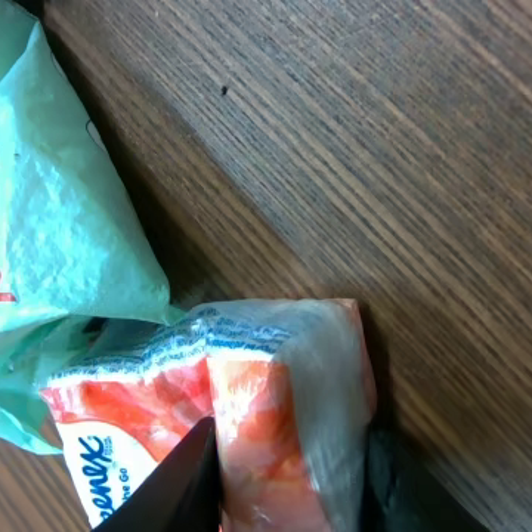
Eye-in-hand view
How far off are the gripper fingertips from the packet at column 257, row 364?
Options: 33 mm | 68 mm
-> 33 mm
